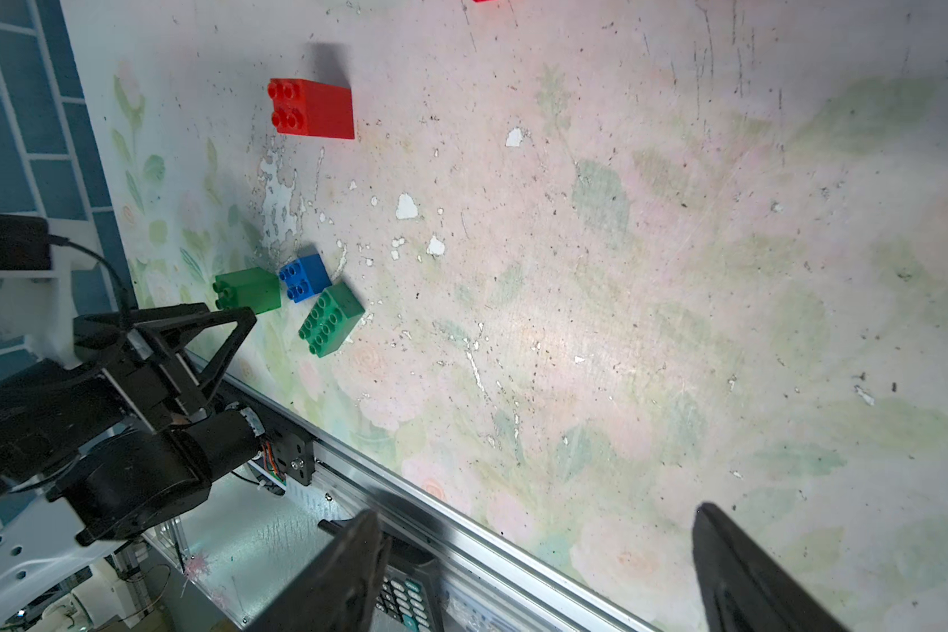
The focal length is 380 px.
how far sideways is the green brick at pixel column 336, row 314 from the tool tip Approximately 163 millimetres left.
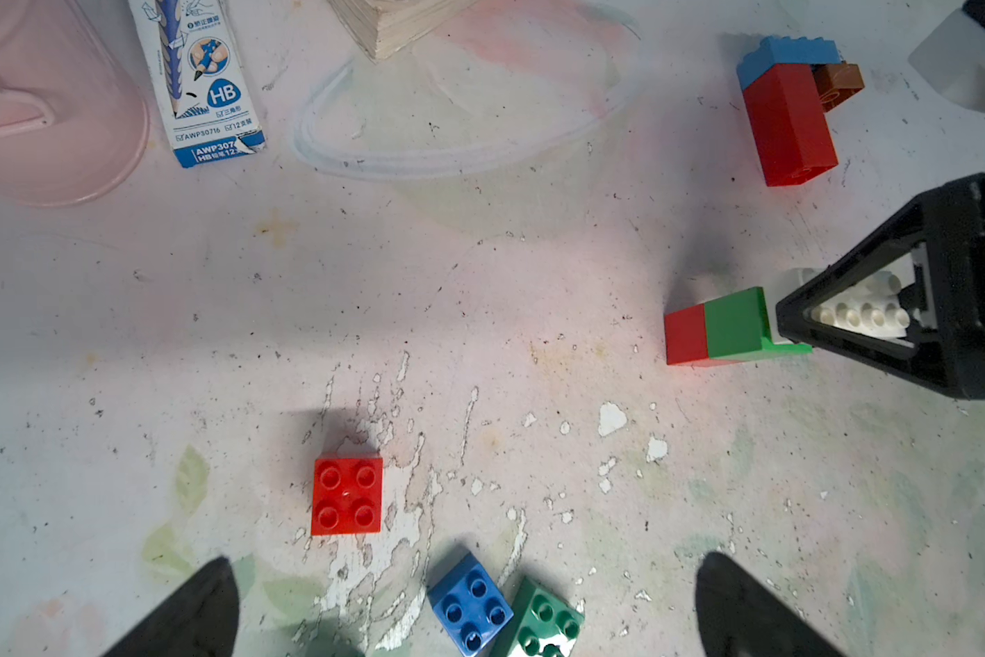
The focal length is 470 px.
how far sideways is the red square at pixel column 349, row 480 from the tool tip Approximately 55 millimetres left.
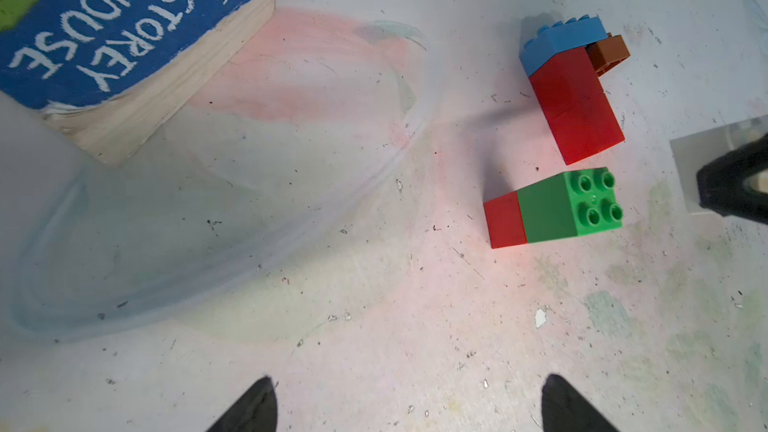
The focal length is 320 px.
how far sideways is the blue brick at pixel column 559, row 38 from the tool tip Approximately 116 millimetres right.
